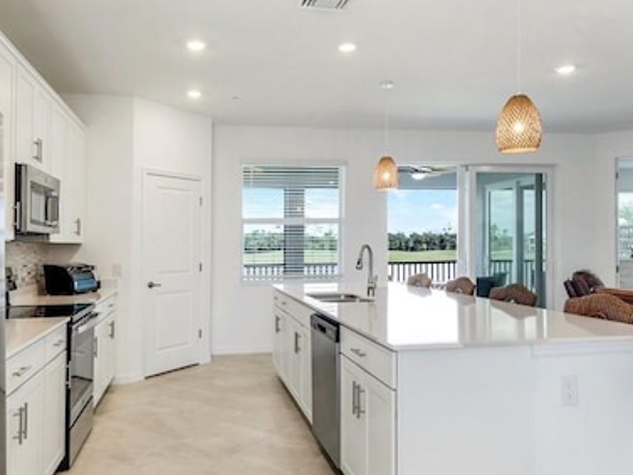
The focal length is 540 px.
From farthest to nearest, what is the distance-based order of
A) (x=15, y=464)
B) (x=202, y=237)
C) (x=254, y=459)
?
(x=202, y=237)
(x=254, y=459)
(x=15, y=464)

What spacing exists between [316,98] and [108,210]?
7.66ft

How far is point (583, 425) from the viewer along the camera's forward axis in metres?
2.28

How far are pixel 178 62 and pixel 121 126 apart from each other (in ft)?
4.03

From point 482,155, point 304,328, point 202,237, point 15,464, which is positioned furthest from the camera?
point 482,155

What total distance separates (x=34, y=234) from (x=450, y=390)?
2.99m

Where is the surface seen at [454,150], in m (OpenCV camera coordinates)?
(1.78, -1.13, 7.28)

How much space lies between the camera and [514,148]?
3060mm

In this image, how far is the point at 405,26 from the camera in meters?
3.70

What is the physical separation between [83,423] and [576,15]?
401cm

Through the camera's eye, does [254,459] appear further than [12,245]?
No

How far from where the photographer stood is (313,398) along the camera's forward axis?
3392 mm

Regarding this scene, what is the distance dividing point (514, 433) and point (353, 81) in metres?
3.54

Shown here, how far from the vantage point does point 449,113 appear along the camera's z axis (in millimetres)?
6260

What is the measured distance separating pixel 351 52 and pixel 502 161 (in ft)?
12.7

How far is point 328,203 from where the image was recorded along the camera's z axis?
22.8 ft

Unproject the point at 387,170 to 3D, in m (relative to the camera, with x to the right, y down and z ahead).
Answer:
(0.63, -0.61, 5.00)

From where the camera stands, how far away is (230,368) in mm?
5631

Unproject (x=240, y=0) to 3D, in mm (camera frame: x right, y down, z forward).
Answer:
(-455, -1391, 3211)

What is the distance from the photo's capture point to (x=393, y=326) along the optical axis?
2.53 m

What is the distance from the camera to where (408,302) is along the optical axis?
141 inches

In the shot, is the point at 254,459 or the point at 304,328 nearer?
the point at 254,459

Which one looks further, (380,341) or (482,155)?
(482,155)
